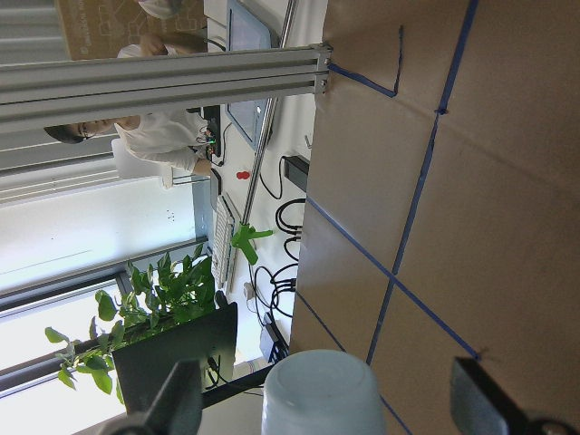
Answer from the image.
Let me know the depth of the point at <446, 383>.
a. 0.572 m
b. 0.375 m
a.
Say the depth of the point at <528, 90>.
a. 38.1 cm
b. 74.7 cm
a.
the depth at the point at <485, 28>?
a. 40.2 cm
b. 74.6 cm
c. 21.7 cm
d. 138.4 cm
a.
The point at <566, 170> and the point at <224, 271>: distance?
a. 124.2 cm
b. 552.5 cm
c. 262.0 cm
a.
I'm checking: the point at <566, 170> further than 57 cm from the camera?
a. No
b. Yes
a.
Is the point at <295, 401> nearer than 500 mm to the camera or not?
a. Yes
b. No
a.
